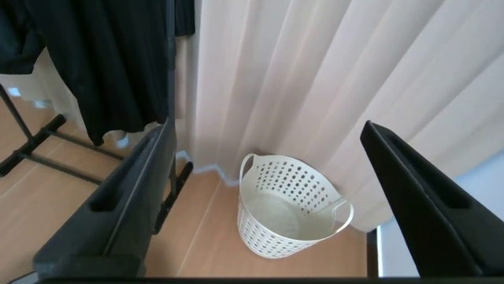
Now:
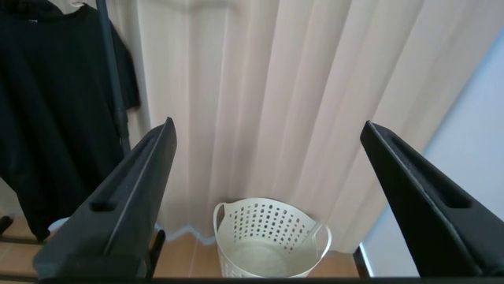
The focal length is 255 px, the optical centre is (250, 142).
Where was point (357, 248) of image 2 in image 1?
[374, 229]
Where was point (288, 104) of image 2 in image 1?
[350, 69]
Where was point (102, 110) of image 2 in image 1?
[154, 34]
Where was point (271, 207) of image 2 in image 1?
[299, 168]
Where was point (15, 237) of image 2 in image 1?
[67, 135]
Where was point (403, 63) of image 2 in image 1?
out of view
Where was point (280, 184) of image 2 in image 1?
[315, 150]
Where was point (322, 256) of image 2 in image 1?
[339, 230]
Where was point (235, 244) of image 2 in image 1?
[255, 193]
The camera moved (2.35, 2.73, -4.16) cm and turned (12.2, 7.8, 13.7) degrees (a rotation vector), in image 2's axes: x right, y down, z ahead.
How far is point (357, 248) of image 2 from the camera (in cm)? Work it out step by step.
In image 1: (374, 229)
Lens distortion: small
With the camera's turn undone = (374, 229) rotated by (-12.2, -7.8, -13.7) degrees = (366, 257)
Shift in x = 366 - 357 = 9 px, too small to triangulate
Estimated depth ≈ 131.5 cm
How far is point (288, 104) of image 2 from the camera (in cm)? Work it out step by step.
In image 1: (350, 69)
Lens distortion: small
With the camera's turn undone = (350, 69) rotated by (-12.2, -7.8, -13.7) degrees = (297, 111)
Shift in x = 297 - 288 = 9 px, too small to triangulate
Estimated depth ≈ 88.6 cm
